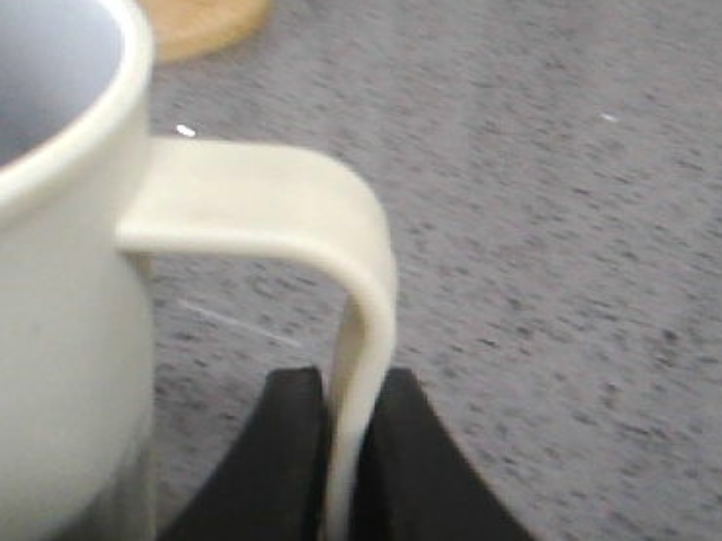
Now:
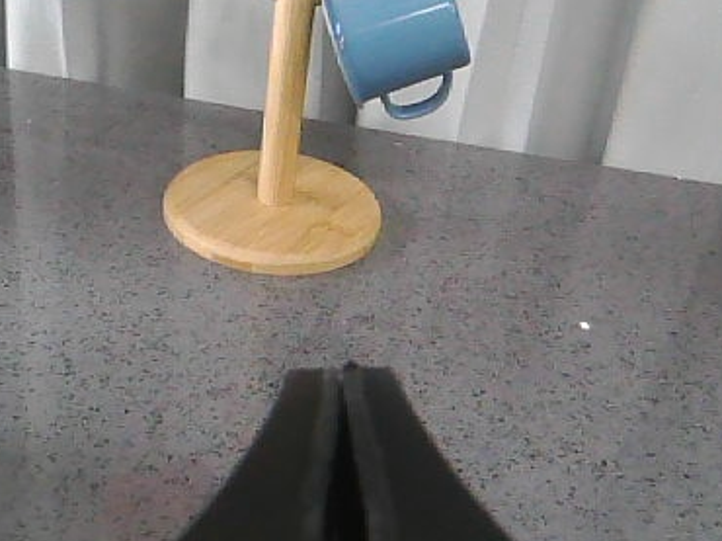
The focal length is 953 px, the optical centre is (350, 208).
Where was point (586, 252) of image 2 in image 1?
[604, 25]
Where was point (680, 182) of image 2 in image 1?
out of view
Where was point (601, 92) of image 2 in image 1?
out of view
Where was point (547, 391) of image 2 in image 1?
[549, 218]
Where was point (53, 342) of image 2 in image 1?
out of view
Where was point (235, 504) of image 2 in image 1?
on the gripper
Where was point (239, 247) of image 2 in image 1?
hidden
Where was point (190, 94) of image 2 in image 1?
out of view
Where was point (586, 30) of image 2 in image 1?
out of view
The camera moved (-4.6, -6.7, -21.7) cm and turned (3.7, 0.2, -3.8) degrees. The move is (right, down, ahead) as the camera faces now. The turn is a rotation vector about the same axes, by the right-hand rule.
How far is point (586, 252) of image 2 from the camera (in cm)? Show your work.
Match in image 1: (604, 25)
Lens distortion: small
With the camera's turn undone = (604, 25) rotated by (-3.7, -0.2, 3.8) degrees = (607, 105)
Parallax in y = 105 - 252 = -147 px
Pixels from centre = 105 - 208 = -103 px
Depth = (focal length · move down - pixels from centre · move ahead) / parallax = (953 · (-6.7) - (-103) · (-21.7)) / (-147) = (-6385.1 - 2235.1) / (-147) = -8620.2 / (-147) = 58.6 cm
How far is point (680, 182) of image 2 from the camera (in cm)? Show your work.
Match in image 1: out of view, so can't triangulate
Depth by eye ≈ 68.7 cm
